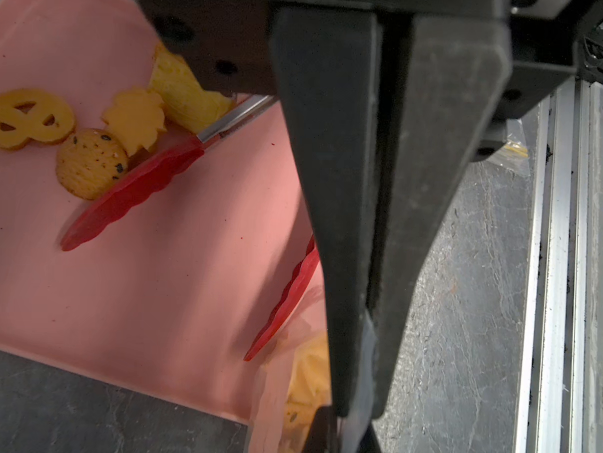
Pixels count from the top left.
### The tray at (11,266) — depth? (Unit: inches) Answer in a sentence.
The estimated depth of the tray at (11,266) from the camera is 8.3 inches.

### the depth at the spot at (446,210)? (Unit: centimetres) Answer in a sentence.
The range from the camera to the spot at (446,210) is 6.7 centimetres.

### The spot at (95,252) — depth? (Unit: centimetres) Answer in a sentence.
The z-distance from the camera to the spot at (95,252) is 22.0 centimetres.

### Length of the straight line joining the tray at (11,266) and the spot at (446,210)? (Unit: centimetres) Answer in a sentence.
The real-world distance between the tray at (11,266) and the spot at (446,210) is approximately 24.4 centimetres.

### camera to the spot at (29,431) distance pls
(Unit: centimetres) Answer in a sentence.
From where the picture was taken, the spot at (29,431) is about 19.4 centimetres away.

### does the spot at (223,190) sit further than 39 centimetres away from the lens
No

